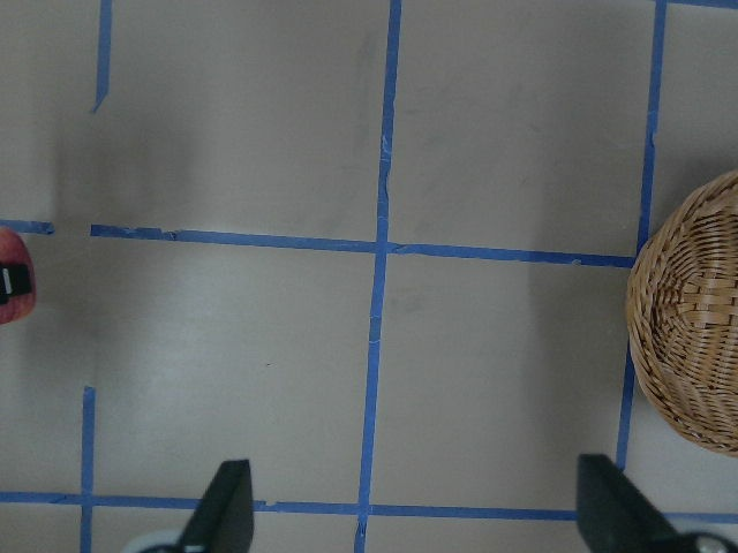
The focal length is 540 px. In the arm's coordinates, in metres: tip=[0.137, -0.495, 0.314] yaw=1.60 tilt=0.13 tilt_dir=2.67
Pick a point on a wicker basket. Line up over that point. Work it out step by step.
Wicker basket: at (683, 285)
Where the gripper would land: (365, 341)
Error right in the image ≈ 0.283 m
Error up in the image ≈ 0.043 m
Image right, in the arm's axes = (cos(yaw), sin(yaw)) = (cos(1.60), sin(1.60)) = (-0.029, 1.000)
Image up, in the arm's axes = (-sin(yaw), cos(yaw)) = (-1.000, -0.029)
Move = error right × image right + error up × image up = 0.283 × (-0.029, 1.000) + 0.043 × (-1.000, -0.029) = (-0.051, 0.282) m
New position = tip + move = (0.137, -0.495) + (-0.051, 0.282) = (0.086, -0.213) m
Distance to move = √((-0.051)² + 0.282²) = 0.287 m
Lined up already (within 0.02 m)? 0.287 ≥ 0.02, so no
